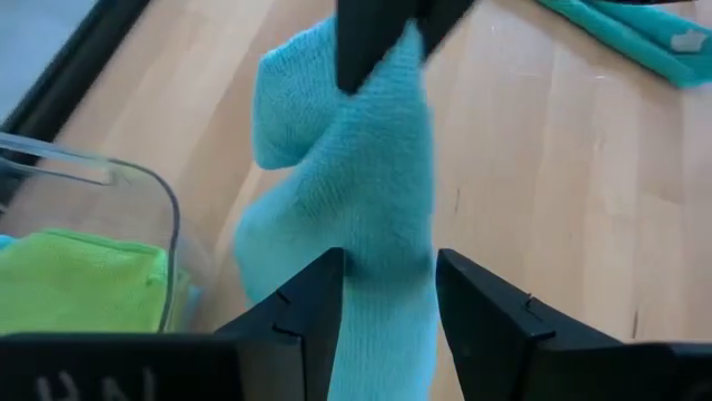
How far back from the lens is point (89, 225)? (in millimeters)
257 mm.

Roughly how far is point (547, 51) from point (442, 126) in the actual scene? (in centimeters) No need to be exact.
16 cm.

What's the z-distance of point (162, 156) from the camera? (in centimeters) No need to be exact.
28 cm.

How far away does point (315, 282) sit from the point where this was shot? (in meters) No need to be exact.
0.08 m.

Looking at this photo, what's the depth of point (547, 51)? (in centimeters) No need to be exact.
37 cm.

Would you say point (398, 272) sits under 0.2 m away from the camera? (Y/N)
Y.

